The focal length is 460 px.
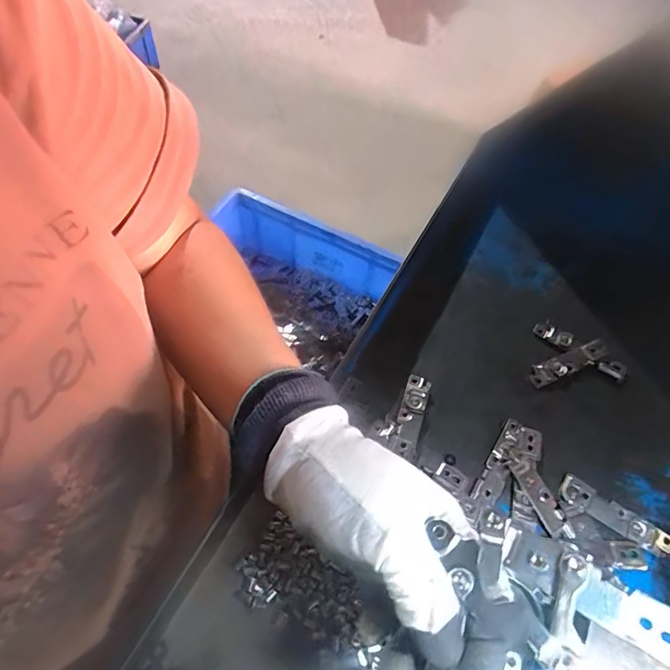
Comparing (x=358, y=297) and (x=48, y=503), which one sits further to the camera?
(x=358, y=297)

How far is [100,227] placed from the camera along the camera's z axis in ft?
0.735

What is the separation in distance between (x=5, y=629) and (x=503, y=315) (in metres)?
0.422

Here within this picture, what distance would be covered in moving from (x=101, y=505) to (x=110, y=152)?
0.182m

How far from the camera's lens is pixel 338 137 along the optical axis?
2127mm

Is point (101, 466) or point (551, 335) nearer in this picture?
point (101, 466)

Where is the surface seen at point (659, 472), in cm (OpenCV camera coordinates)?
(26.6, 11.3, 37.8)

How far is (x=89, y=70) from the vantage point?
219mm

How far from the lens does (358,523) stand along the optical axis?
19.7cm

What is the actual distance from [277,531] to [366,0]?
7.221ft

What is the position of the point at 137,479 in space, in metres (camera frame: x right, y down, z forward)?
(-0.111, 0.081, 0.260)

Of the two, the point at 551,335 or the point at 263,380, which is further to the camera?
the point at 551,335

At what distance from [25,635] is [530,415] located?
366 mm

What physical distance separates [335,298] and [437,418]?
0.590 meters

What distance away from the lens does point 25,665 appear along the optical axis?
0.746 ft

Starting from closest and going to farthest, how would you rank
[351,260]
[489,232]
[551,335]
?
[551,335] → [489,232] → [351,260]

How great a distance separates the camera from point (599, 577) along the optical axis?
0.631ft

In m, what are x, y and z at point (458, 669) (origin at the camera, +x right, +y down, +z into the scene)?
(0.049, 0.131, 0.181)

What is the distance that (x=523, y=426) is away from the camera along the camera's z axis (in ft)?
1.267

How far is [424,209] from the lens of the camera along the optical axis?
7.157 feet

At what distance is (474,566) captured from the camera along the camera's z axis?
0.201m

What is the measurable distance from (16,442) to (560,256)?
0.541 meters

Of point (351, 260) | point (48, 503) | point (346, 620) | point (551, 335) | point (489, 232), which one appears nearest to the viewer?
point (48, 503)
